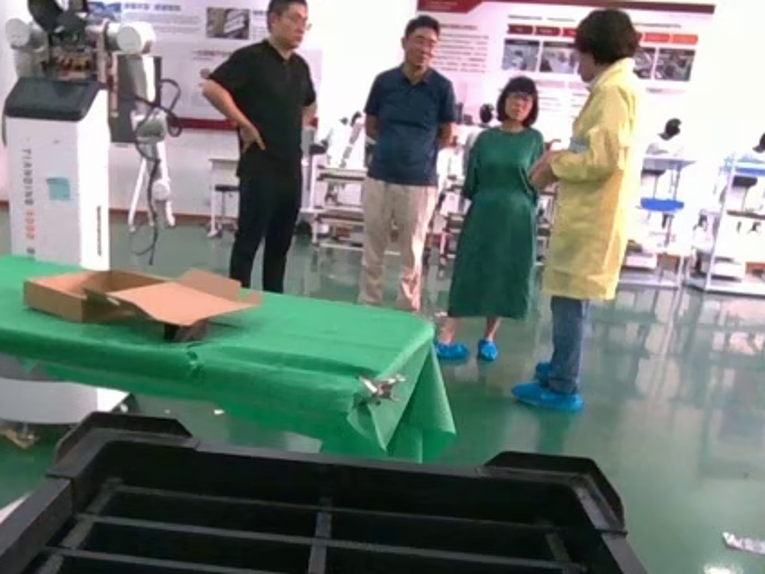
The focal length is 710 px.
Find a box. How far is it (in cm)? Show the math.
Location: (118, 295)
Edge pixels: (29, 305), (255, 305)
Apparent size = 255 - 29 = 226 px
True size ≈ 43.0 cm
Depth = focal length * true size / apparent size = 710 * 43.0 / 226 = 135.1 cm
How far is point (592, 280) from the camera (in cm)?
270.1
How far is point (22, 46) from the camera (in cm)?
236.0
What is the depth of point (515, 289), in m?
3.387
